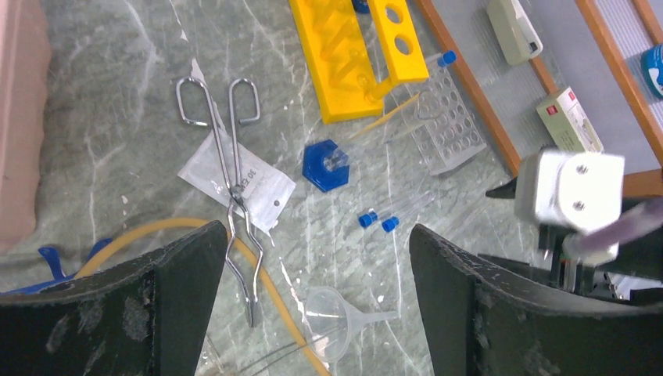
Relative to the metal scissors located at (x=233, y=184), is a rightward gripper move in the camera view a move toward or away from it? Away from
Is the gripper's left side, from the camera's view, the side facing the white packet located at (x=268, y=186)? Yes
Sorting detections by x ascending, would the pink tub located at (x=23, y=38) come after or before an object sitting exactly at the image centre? Before
